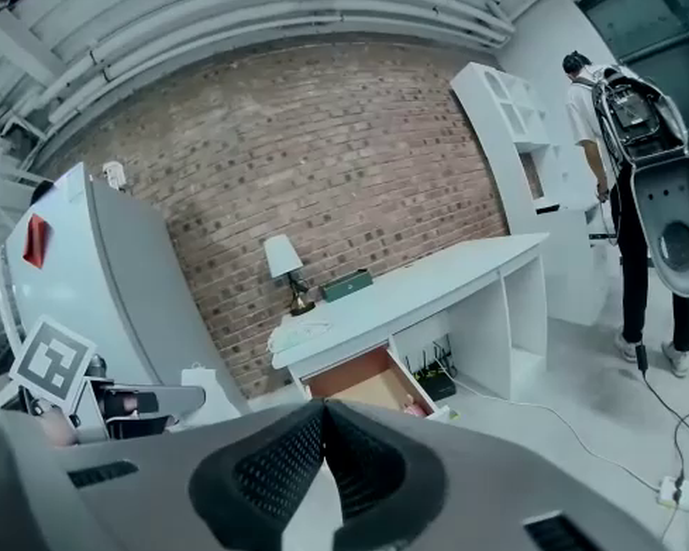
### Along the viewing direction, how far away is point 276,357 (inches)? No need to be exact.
Roughly 24 in from the viewpoint.

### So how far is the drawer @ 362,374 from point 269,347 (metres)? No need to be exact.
Just about 0.35 m.

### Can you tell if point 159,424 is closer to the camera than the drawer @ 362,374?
Yes

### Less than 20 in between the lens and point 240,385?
No

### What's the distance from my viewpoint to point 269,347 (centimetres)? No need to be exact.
It's roughly 63 cm from the lens.

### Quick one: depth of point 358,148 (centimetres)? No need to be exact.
Looks like 128 cm.

